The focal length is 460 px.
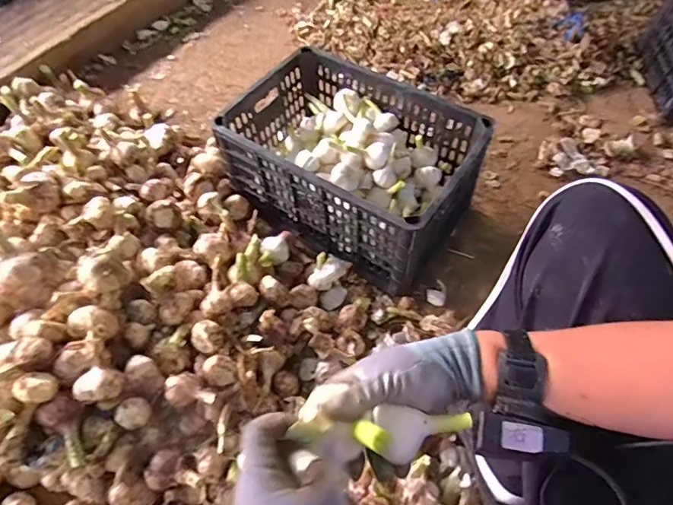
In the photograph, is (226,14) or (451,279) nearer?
(451,279)

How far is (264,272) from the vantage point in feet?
2.692

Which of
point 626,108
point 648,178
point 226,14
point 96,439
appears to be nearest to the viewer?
point 96,439

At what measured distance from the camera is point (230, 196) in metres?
0.961

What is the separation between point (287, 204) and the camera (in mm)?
903

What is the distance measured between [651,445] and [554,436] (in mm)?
82

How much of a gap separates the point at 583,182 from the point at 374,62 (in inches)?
38.49

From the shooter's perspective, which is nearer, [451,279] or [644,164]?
[451,279]

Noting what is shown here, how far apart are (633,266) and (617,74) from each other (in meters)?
1.094

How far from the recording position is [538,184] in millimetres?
1049

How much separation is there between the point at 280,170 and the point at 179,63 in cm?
82.4

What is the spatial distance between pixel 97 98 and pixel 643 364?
1.299m

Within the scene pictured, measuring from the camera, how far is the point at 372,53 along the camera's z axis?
131.7 cm

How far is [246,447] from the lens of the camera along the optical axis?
32.0cm

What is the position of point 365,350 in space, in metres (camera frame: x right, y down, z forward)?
(0.051, 0.172, 0.802)

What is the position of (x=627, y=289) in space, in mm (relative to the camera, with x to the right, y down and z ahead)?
(262, 33, 410)

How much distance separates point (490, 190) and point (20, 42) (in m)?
1.344

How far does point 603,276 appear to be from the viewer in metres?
0.415

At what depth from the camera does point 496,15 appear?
53.04 inches

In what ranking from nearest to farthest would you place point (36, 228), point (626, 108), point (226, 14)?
1. point (36, 228)
2. point (626, 108)
3. point (226, 14)

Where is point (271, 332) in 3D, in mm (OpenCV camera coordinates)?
(-108, 134, 763)

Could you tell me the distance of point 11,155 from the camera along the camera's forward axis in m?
0.996

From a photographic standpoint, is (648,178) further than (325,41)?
No
